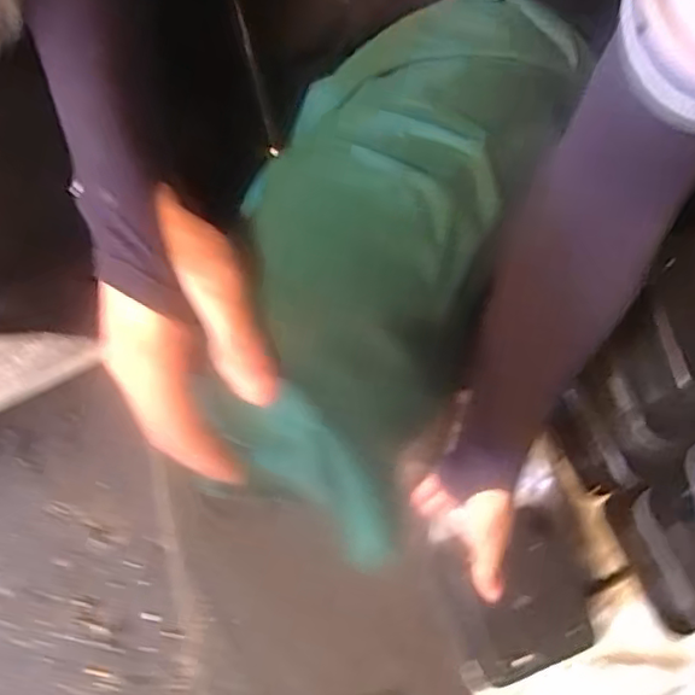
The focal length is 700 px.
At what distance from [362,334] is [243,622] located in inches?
18.42

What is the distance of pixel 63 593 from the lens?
784mm

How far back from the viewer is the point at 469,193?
1.288 ft

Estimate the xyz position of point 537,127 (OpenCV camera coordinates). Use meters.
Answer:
(0.120, -0.138, 0.441)

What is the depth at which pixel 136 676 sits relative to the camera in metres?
0.73

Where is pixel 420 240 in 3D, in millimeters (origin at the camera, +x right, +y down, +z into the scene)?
(40, -58, 382)

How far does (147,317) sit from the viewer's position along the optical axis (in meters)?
0.34

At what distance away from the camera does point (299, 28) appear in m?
0.47

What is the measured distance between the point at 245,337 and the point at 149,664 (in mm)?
549

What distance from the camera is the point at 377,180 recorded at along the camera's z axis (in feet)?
1.27

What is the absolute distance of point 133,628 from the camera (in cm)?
75.1

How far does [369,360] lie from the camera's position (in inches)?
14.55

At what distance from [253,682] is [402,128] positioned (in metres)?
0.56

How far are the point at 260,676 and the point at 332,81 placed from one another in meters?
0.57

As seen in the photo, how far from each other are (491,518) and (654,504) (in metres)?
0.15

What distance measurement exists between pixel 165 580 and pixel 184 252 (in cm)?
52.3

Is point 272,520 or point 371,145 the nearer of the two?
point 371,145

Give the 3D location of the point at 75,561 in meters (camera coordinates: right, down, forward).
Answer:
(-0.307, 0.242, 0.792)

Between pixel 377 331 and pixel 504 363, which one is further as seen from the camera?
pixel 504 363

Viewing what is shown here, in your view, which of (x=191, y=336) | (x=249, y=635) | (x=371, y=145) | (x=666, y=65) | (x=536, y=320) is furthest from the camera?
(x=249, y=635)

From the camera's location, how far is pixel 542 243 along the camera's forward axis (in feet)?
1.43

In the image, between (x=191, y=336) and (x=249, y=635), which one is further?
(x=249, y=635)

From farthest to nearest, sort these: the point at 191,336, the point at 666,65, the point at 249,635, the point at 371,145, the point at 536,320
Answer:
the point at 249,635
the point at 536,320
the point at 371,145
the point at 191,336
the point at 666,65
